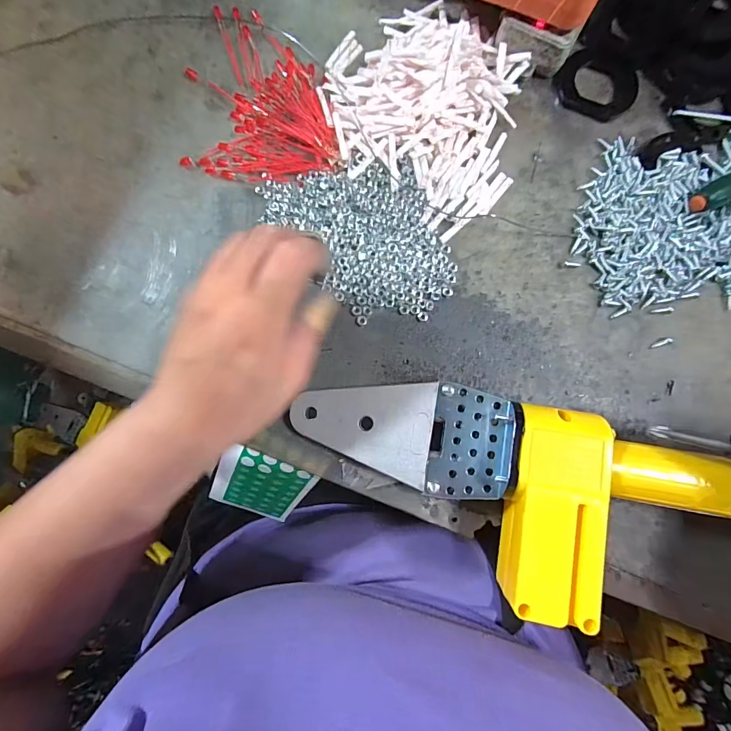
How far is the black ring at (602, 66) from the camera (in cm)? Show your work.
Edges: (558, 70), (635, 100)
Real size ≈ 6.3 cm
Size in pixels = √((635 − 558)² + (100 − 70)²) = 83 px
Focal length ≈ 390 px
Distance = focal length × real size ÷ size in pixels = 390 × 6.3 ÷ 83 = 29.6 cm
